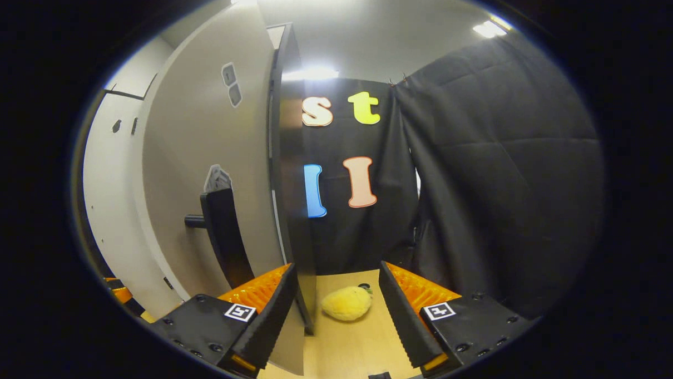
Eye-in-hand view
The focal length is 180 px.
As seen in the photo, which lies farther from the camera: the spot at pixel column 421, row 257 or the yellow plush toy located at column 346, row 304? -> the spot at pixel column 421, row 257
